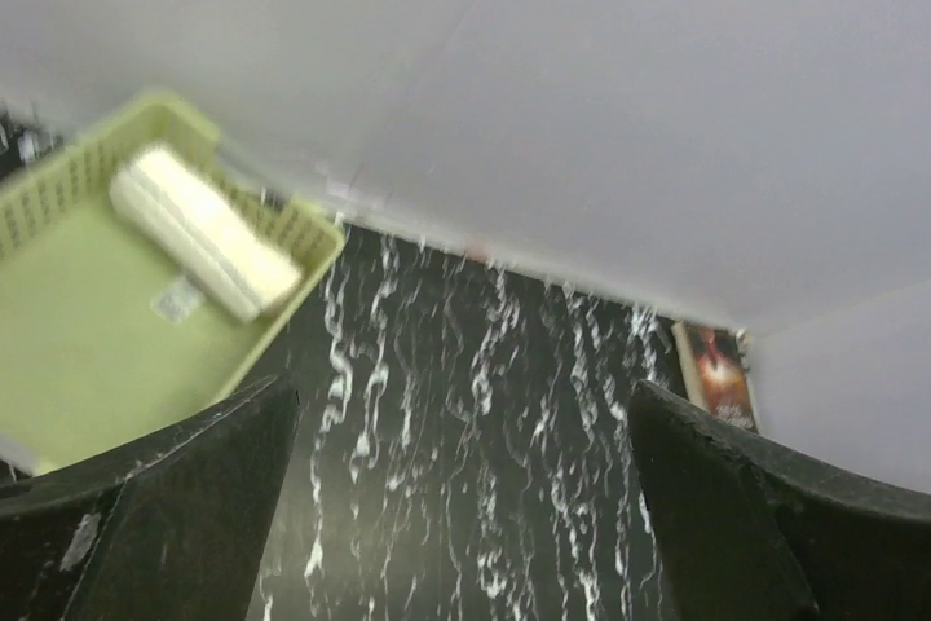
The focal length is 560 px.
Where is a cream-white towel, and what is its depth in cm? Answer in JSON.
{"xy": [167, 199], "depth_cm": 46.5}
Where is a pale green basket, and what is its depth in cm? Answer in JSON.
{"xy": [67, 371], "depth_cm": 44.1}
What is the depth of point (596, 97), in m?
0.523
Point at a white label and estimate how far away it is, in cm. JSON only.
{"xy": [177, 300], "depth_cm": 50.4}
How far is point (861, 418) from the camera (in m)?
0.834
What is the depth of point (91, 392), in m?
0.445
